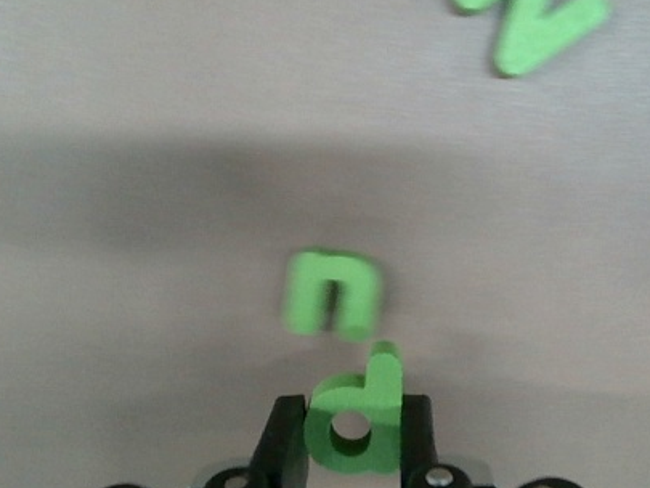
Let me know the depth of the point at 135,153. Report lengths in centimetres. 17.7 centimetres.
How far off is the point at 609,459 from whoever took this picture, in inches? 7.0 inches.
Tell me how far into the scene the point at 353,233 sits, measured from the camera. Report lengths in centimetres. 17.4 centimetres.
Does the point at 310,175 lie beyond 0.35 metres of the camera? No.
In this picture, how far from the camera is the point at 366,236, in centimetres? 17.4 centimetres.
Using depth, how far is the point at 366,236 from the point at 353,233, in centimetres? 0.4 centimetres.
